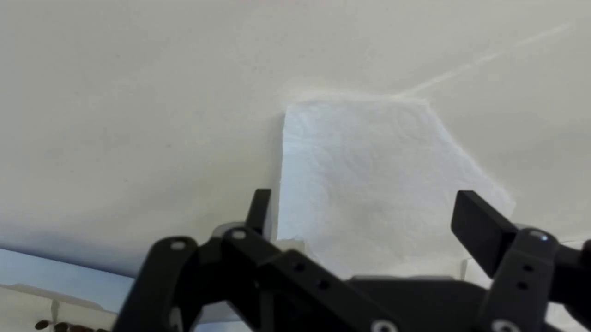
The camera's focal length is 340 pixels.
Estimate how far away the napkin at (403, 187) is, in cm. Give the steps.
Real size ≈ 16.1 cm
Edges: (279, 187), (503, 187)
Apparent size = 503 - 279 = 224 px
Depth = focal length × real size / apparent size = 340 × 16.1 / 224 = 24.4 cm
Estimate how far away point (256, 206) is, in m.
0.14
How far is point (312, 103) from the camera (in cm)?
20.1
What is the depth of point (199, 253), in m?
0.11
